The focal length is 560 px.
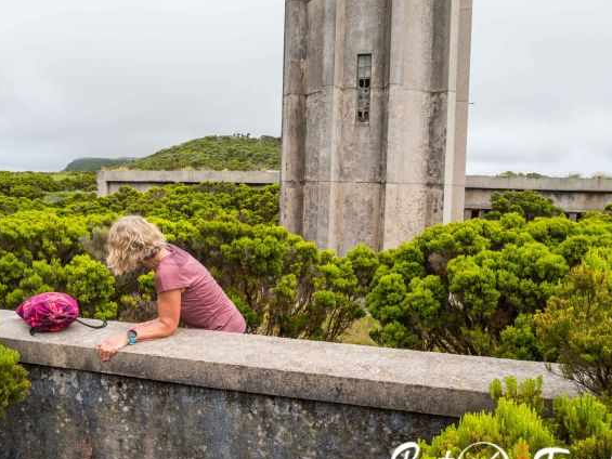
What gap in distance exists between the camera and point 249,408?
2.97m

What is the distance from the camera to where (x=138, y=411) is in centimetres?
313

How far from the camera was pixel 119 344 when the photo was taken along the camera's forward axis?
317cm

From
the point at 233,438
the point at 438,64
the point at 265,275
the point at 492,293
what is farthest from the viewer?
the point at 438,64

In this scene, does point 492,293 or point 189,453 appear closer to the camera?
point 189,453

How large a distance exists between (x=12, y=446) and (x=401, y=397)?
2403 mm

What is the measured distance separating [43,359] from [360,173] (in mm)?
8439

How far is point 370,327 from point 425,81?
4850 millimetres

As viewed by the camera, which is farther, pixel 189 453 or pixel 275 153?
pixel 275 153

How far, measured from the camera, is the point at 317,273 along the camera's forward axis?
7.04 metres

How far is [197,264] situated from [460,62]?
9290 millimetres

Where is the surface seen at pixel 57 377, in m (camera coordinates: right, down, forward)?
(-1.48, 0.88, 3.28)

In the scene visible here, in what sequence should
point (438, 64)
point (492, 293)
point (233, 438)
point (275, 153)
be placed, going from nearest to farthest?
point (233, 438) → point (492, 293) → point (438, 64) → point (275, 153)

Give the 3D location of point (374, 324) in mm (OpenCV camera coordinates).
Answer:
(1203, 1673, 9887)

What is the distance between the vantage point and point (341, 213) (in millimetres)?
11281

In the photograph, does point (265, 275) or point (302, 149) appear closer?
point (265, 275)

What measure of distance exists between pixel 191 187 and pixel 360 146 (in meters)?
14.7

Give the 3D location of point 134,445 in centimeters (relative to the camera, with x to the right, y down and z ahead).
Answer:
(-97, 123, 314)

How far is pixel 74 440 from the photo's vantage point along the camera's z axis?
325 centimetres

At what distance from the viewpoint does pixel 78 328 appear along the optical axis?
3630 mm

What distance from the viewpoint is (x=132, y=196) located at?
859 inches

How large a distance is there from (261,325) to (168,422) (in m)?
4.24

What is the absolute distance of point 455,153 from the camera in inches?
454
